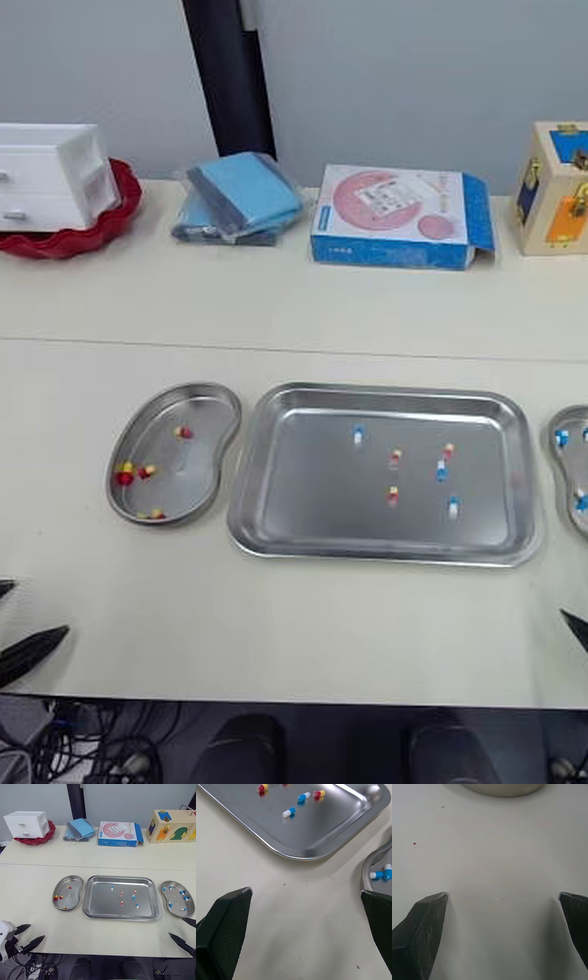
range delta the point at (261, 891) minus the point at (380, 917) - 7 cm
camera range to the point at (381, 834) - 21 cm
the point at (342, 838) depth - 17 cm
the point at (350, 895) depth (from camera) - 16 cm
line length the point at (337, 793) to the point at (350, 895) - 18 cm
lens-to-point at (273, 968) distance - 12 cm
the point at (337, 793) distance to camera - 25 cm
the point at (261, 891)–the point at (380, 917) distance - 11 cm
